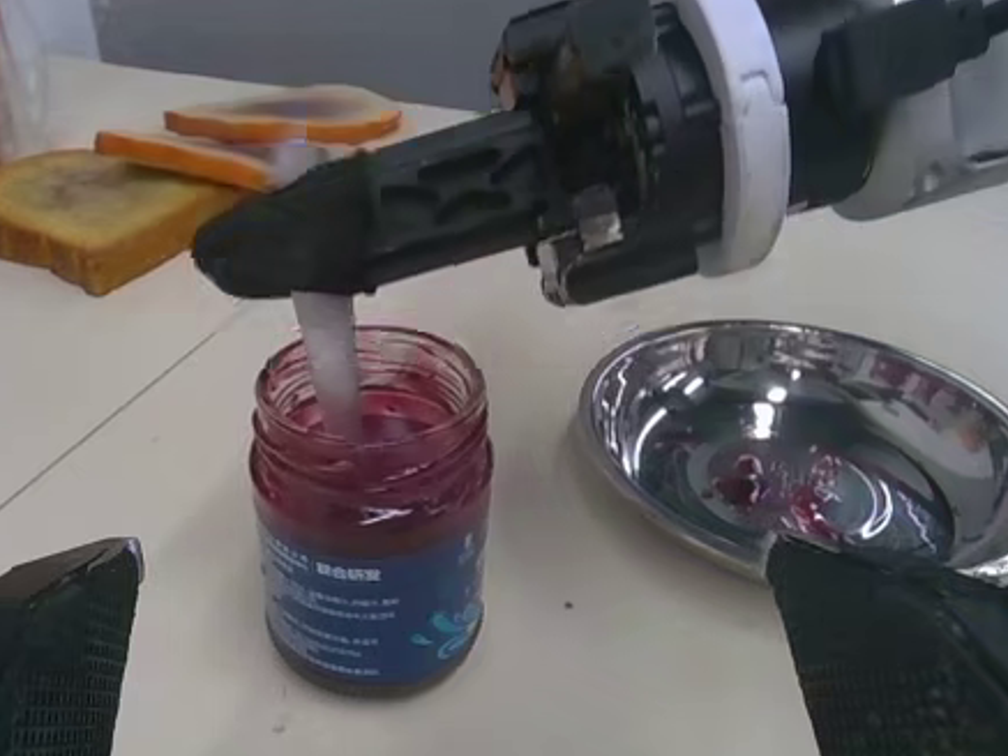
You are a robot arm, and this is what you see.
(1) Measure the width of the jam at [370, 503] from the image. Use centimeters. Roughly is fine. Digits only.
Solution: 5
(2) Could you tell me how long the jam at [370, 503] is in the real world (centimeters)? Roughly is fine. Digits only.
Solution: 9
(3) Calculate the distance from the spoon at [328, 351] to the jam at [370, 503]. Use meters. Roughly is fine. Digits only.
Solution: 0.03
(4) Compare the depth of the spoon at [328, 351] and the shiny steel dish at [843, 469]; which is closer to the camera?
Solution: spoon
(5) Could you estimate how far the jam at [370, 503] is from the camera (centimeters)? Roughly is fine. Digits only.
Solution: 20
